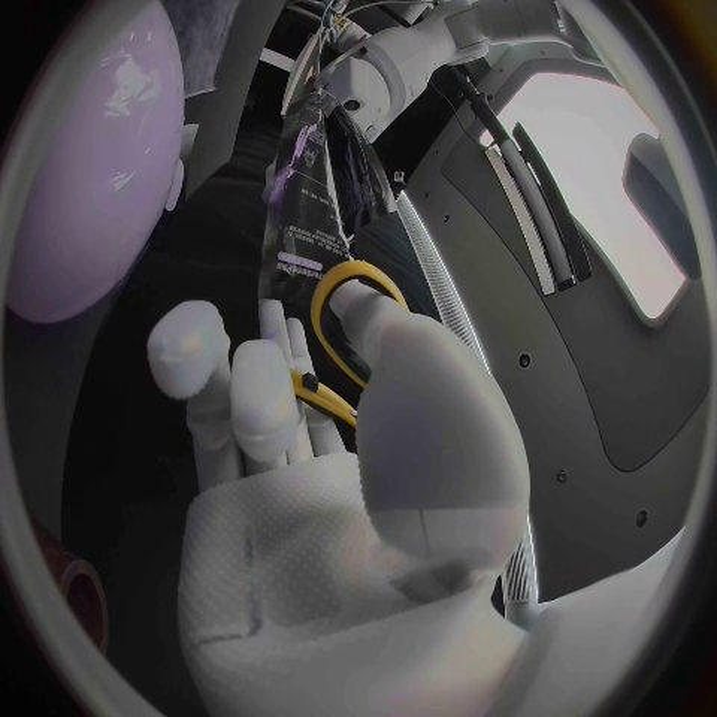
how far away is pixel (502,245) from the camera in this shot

1.25 meters

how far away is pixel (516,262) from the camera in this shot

1.15 meters

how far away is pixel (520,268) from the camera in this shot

1.12 meters

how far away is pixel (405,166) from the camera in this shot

2.22 meters

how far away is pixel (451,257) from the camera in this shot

1.61 meters

